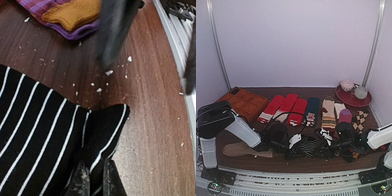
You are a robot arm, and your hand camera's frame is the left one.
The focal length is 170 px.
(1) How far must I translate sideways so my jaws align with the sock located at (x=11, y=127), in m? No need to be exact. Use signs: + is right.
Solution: -0.05
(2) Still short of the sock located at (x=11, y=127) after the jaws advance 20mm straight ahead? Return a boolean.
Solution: false
